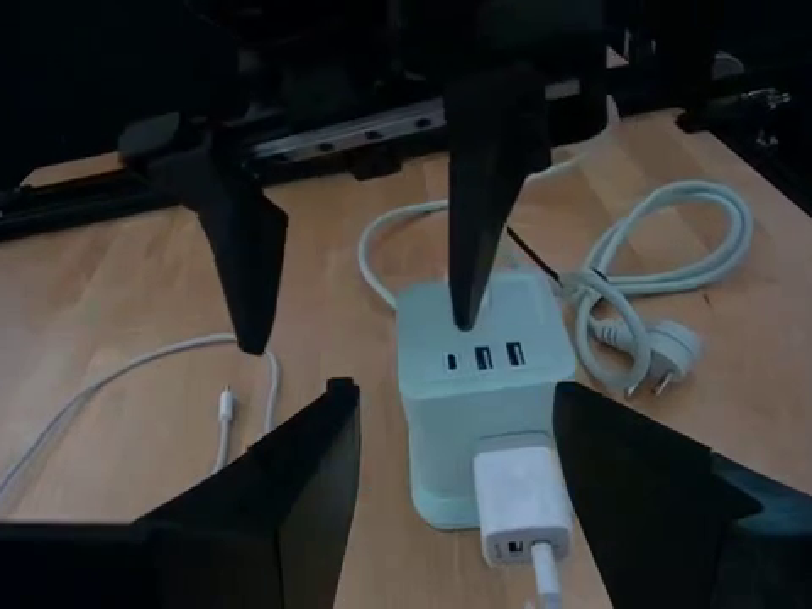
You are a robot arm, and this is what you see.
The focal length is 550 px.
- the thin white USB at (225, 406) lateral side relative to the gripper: Left.
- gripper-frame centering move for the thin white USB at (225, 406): 5 in left, then 4 in down.
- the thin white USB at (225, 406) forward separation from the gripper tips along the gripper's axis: 8 in.
